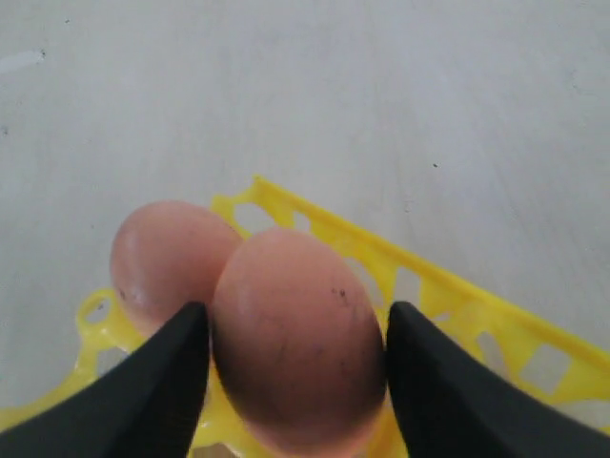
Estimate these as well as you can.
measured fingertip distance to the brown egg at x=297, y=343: 2.3 cm.
